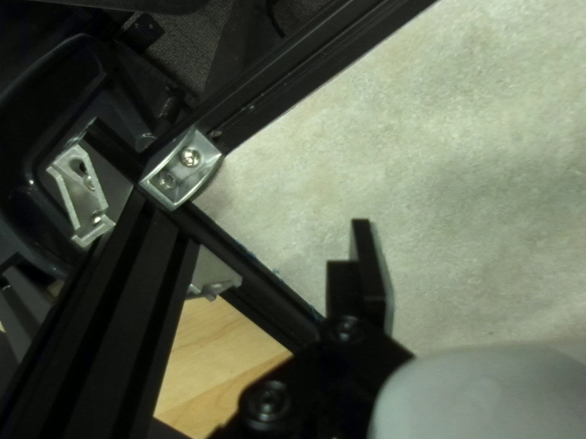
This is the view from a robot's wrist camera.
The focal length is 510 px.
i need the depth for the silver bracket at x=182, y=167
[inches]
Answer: approx. 8.9 in
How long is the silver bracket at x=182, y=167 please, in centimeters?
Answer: approx. 3.5 cm
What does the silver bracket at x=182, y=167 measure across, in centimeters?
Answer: approx. 2.3 cm
